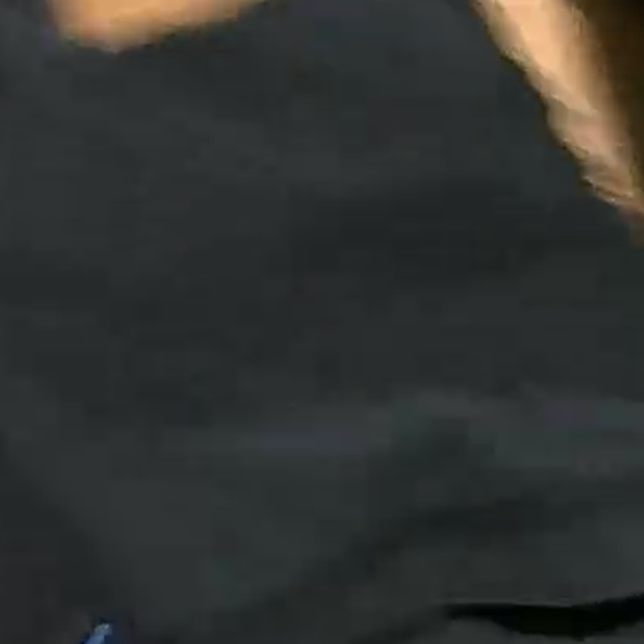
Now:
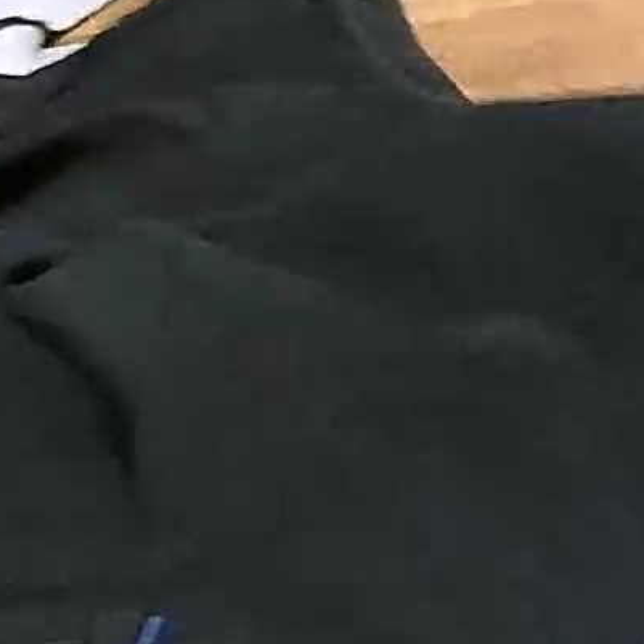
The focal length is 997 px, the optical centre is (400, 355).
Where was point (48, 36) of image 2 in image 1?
out of view
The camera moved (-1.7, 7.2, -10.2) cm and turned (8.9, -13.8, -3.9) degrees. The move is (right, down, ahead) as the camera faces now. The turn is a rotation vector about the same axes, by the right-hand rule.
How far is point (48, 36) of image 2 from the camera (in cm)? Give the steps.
Same point in image 1: out of view, so can't triangulate
Depth by eye ≈ 48.2 cm
